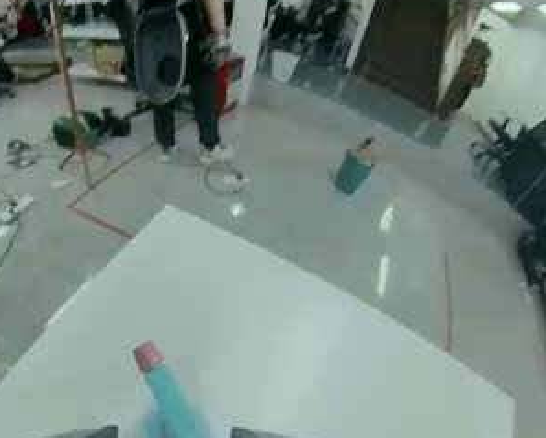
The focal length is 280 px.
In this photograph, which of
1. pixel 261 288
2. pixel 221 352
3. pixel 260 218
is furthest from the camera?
pixel 260 218

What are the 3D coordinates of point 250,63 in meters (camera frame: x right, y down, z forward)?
(-0.154, -1.692, 3.061)

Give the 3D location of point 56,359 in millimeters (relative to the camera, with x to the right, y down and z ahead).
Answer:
(-284, 179, 260)

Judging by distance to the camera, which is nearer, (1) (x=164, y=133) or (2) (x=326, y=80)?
(1) (x=164, y=133)

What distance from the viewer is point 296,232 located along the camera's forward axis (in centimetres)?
184.9

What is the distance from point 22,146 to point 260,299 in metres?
2.385

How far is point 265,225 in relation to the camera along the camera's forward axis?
5.930ft

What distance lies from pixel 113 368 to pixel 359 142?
3318 mm

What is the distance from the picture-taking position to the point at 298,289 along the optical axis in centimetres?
48.7

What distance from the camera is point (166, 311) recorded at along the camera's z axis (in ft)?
1.228

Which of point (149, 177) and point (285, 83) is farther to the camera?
point (285, 83)

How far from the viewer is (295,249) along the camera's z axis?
173.1cm

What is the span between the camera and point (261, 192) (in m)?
2.052

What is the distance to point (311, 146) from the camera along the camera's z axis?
2821 mm

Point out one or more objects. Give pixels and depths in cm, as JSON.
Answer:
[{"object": "white table", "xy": [350, 361], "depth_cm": 42.3}]

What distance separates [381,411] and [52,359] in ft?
1.651

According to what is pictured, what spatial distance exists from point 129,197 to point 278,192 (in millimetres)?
1039

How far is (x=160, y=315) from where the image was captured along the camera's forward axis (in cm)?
36.7
